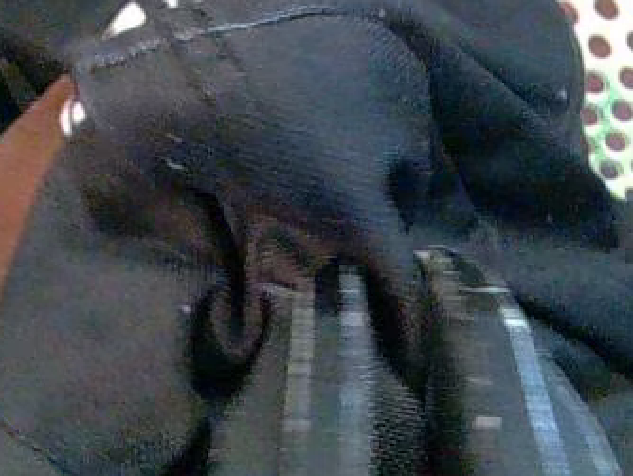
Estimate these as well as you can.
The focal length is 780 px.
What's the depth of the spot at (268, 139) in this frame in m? 0.088 metres from the camera.
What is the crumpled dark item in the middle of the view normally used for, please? It is normally worn on the body as clothing.
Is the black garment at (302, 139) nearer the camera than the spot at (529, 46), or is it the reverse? The black garment at (302, 139) is nearer.
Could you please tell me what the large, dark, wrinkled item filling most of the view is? It looks like a black fabric garment.
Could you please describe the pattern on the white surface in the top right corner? Dark round spots
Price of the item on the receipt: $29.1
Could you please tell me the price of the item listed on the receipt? The listed price of the item is $29.1.
